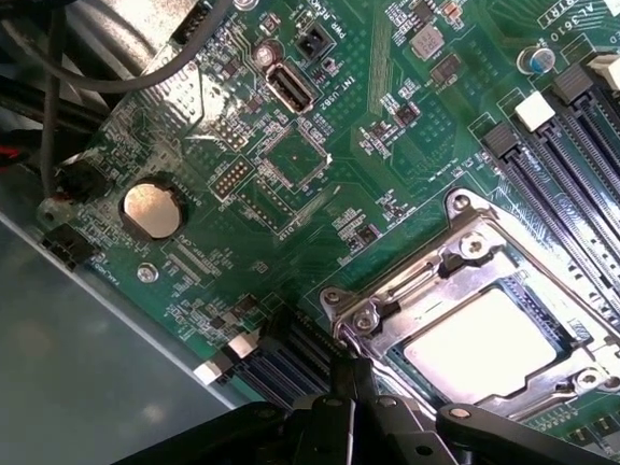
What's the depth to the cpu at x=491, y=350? ~148 mm
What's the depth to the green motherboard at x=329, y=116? ~131 mm
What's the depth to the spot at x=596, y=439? ~165 mm
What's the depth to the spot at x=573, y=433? ~167 mm
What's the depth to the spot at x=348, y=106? ~129 mm
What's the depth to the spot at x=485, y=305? ~141 mm
